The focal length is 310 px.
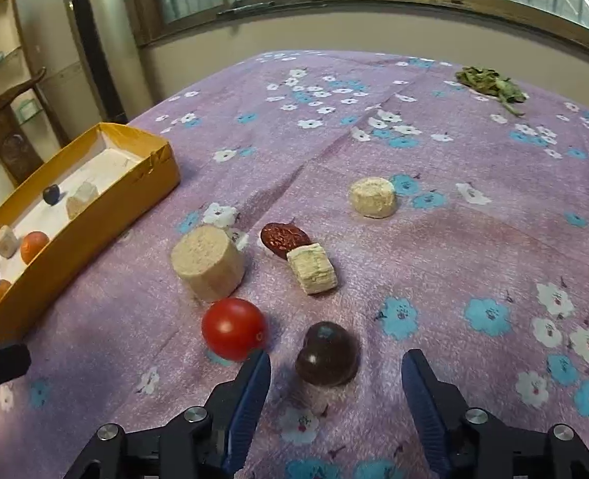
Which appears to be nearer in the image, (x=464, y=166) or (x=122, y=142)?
(x=464, y=166)

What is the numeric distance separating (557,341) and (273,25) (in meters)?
1.49

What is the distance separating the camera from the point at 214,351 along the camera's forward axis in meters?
0.13

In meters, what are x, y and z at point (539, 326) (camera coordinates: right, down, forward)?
(0.125, 0.042, 0.118)

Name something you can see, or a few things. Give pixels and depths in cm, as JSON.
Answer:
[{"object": "red date", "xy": [283, 238], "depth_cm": 17.2}, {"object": "pale disc", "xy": [372, 197], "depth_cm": 18.6}, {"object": "dark plum", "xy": [328, 353], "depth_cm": 11.6}, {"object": "red tomato", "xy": [233, 327], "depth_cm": 12.7}, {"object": "small pale chunk", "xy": [311, 269], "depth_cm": 14.6}]

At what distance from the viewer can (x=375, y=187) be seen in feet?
0.63

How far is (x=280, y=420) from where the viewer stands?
11.5 cm

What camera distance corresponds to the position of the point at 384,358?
0.13m

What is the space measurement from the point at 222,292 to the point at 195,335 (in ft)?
0.09

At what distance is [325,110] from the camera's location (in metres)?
0.33

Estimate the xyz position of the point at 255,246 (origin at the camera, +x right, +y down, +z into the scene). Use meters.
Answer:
(-0.024, 0.004, 0.188)

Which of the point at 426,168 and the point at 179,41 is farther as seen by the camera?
the point at 179,41

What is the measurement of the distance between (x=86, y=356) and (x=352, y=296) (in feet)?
0.55

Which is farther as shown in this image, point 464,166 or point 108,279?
point 464,166

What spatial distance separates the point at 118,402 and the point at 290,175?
0.19 meters

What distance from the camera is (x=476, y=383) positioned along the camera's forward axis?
109mm

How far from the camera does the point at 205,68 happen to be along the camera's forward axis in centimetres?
151.8

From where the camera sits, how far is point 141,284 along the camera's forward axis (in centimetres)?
18.7
